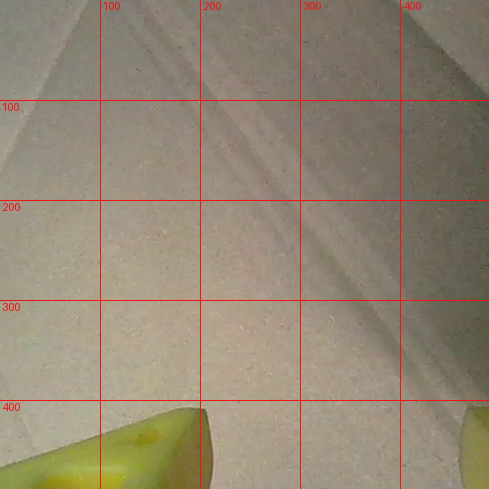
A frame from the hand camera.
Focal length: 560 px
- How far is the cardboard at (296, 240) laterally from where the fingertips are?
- My estimate is 9 millimeters left.
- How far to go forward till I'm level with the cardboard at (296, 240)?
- About 61 millimeters.
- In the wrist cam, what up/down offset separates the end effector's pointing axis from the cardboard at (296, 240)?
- 6 millimeters up.
